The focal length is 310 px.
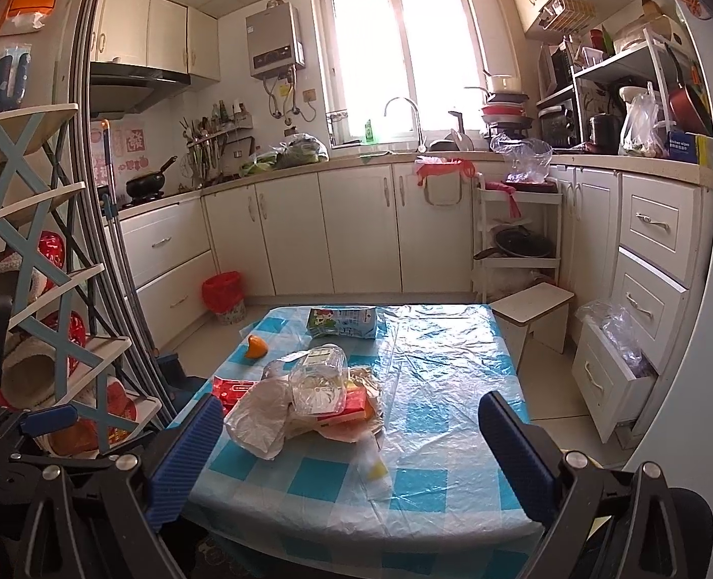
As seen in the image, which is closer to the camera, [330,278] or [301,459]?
[301,459]

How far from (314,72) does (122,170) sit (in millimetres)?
1433

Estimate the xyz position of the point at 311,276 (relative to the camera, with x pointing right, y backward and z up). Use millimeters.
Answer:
(-247, -1713, 72)

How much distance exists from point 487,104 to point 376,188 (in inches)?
32.24

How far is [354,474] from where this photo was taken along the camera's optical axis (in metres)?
0.297

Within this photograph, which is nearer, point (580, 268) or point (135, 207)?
point (580, 268)

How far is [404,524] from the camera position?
0.748 feet

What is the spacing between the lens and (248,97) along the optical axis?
1.831 meters

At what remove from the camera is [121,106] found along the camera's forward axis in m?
1.280

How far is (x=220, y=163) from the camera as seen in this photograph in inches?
76.03

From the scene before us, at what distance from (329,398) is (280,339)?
0.308m

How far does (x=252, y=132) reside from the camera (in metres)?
1.951

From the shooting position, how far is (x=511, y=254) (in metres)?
1.202

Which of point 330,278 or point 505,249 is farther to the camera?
point 330,278

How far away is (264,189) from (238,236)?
0.324 meters

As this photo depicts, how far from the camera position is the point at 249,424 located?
0.325 m

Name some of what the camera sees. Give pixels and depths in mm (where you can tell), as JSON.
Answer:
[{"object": "red-lined waste bin", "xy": [222, 294], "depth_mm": 1603}, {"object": "blue-green carton", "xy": [343, 322], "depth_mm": 557}, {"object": "red wrapper", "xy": [231, 388], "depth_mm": 374}, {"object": "orange peel", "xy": [255, 348], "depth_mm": 541}, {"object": "crushed clear bottle", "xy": [317, 383]}, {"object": "white crumpled bag", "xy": [259, 419], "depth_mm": 336}]

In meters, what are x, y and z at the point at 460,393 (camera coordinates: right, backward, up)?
(0.147, -0.400, -0.144)
